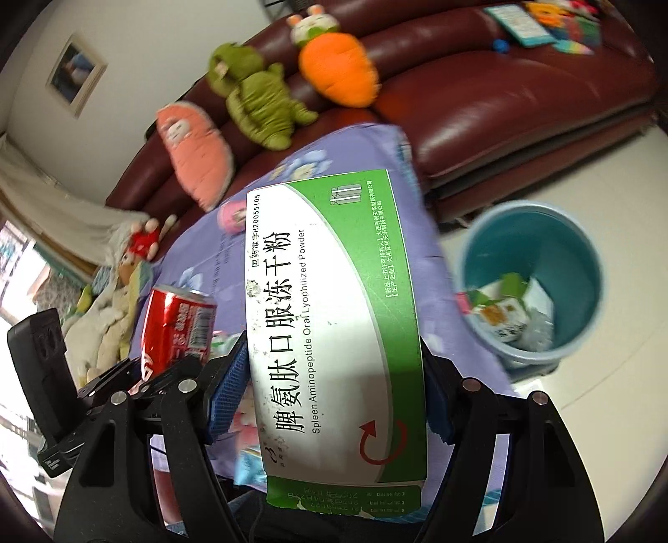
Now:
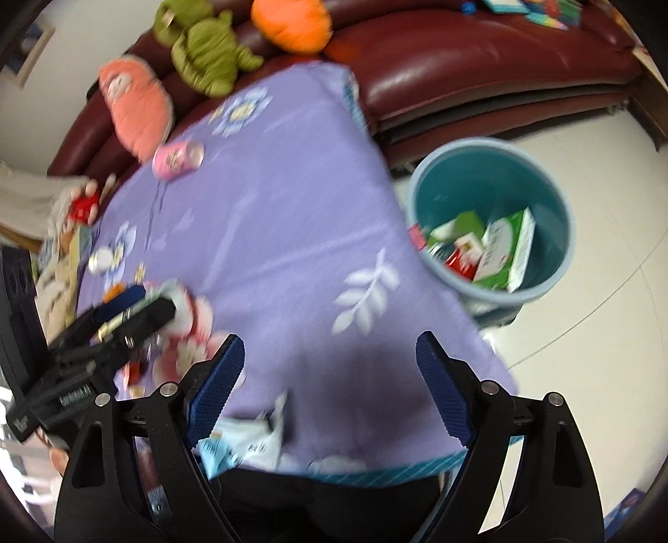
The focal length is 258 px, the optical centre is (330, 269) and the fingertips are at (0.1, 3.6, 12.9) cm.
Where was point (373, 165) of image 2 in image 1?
[425, 236]
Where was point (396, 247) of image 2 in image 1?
[443, 318]
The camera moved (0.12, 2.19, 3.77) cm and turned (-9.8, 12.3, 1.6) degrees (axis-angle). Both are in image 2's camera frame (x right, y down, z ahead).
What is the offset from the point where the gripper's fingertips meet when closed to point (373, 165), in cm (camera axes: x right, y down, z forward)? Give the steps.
Match in image 1: (425, 236)
Lens distortion: too large to triangulate
Depth ≈ 27.2 cm
Right of the camera ≈ 4.9 cm
Down from the camera ≈ -11.8 cm
Offset = (right, down, depth) - fingertips = (4.9, -11.8, 27.2) - (0.1, 3.6, 12.9) = (4.8, -15.4, 14.3) cm
Would closing now pinch that exact spot? no
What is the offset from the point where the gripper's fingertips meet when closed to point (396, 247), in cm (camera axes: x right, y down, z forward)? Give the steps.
Match in image 1: (443, 318)
Lens distortion: too large to triangulate
Depth ≈ 22.3 cm
Right of the camera ≈ 5.9 cm
Down from the camera ≈ -1.9 cm
Offset = (right, down, depth) - fingertips = (5.9, -1.9, 22.3) - (0.1, 3.6, 12.9) = (5.8, -5.5, 9.4) cm
Would closing now pinch that exact spot? no
